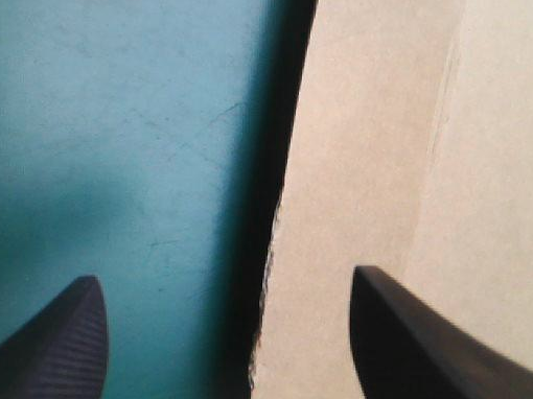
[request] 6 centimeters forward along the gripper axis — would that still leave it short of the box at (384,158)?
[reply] yep
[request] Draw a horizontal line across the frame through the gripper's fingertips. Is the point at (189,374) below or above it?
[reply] below
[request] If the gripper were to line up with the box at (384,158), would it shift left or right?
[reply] right
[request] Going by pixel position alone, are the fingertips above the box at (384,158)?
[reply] nope
